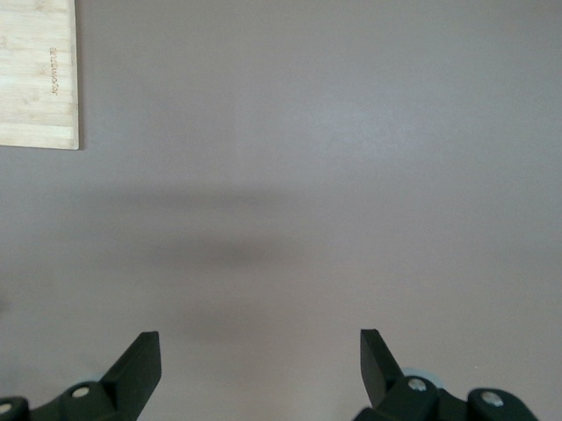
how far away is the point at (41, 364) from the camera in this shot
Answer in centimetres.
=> 63.3 cm.
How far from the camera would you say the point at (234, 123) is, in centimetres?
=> 54.7 cm.
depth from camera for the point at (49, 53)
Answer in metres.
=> 0.531 m.
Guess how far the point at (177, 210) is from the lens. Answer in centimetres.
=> 57.4 cm.
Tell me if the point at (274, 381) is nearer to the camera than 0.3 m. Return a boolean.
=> False
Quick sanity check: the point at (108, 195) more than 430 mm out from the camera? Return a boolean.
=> True
